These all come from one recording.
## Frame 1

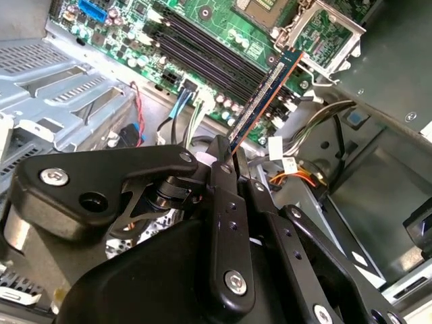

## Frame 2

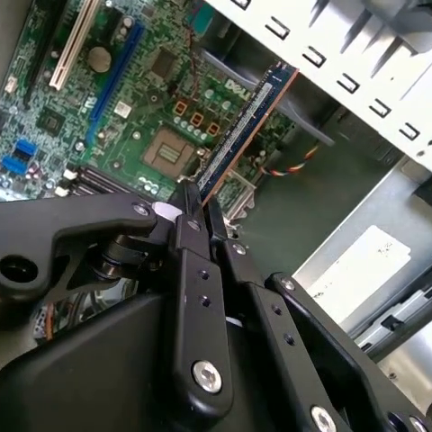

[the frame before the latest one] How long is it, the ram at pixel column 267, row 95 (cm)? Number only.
5.7

